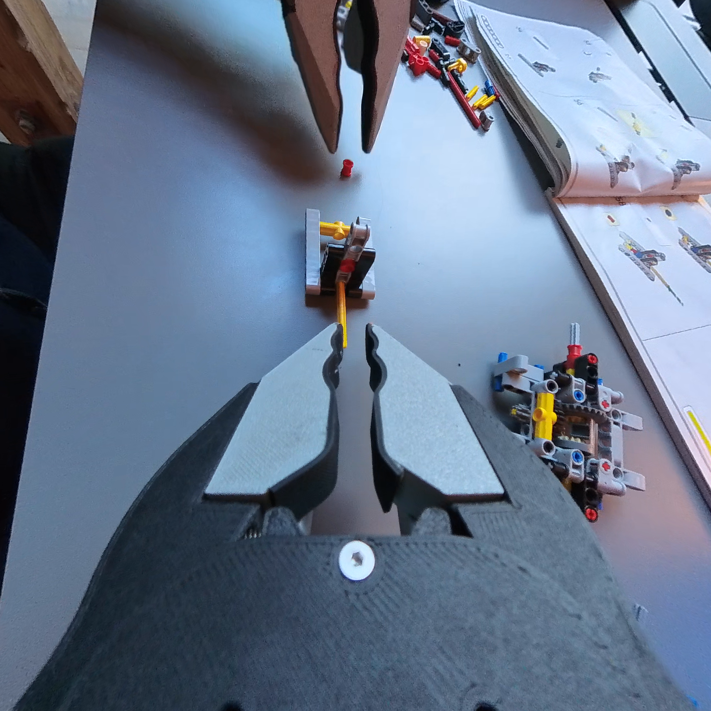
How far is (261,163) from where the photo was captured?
0.640 ft

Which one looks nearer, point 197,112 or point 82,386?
point 82,386

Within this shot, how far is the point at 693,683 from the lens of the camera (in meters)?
0.149

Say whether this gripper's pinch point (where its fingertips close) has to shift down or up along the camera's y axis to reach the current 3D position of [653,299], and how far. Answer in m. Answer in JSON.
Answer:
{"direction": "up", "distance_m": 0.029}

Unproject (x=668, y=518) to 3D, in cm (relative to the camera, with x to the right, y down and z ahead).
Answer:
(18.5, 9.6, 17.6)

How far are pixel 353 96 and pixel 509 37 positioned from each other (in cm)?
22.0

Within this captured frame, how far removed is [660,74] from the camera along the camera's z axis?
381 mm

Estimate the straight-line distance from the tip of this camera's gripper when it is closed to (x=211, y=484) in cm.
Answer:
10.2

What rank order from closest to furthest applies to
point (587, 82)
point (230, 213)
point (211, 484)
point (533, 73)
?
point (211, 484)
point (230, 213)
point (533, 73)
point (587, 82)

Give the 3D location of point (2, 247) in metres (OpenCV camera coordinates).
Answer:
(-0.235, -0.072, 0.199)

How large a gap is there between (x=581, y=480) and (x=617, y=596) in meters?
0.119

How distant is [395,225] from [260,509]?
192 millimetres

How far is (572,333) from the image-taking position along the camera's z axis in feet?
0.607

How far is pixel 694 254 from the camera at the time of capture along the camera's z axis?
10.22 inches

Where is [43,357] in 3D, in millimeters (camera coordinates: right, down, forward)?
(-139, 1, 133)

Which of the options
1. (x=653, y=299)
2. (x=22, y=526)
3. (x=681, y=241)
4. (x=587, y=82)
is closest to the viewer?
(x=22, y=526)

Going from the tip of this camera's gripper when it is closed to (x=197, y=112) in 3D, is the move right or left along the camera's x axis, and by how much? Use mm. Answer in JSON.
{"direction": "left", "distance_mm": 104}

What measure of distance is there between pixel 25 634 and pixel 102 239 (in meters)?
0.167

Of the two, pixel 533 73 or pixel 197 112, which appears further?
pixel 533 73

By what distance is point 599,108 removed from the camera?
10.91 inches

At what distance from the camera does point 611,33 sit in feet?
1.264

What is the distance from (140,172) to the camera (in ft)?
0.569

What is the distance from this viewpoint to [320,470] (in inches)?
2.76

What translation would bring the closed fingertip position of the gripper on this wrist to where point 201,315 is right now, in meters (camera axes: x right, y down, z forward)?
(-0.079, -0.007, 0.002)

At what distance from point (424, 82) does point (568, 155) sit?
13.9cm

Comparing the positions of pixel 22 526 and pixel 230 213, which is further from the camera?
pixel 230 213

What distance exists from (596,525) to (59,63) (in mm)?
1321
